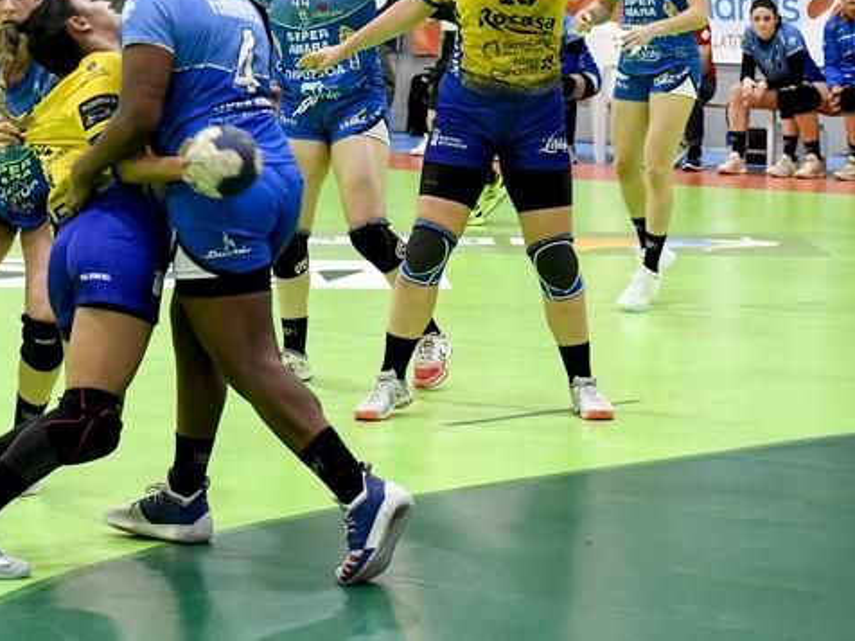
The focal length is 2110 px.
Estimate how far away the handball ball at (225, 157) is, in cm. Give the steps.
Edge pixels: (180, 155), (261, 155)
Physical size ≈ 20.4 cm
Apparent size = 261 - 180 = 81 px
Depth = focal length · physical size / apparent size = 2110 · 20.4 / 81 = 531.4 cm
